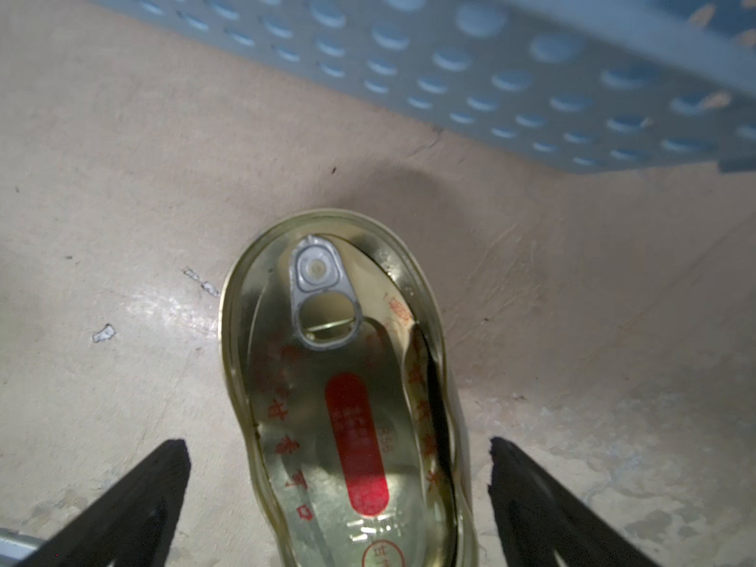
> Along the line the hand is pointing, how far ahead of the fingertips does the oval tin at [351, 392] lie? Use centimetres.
1.3 cm.
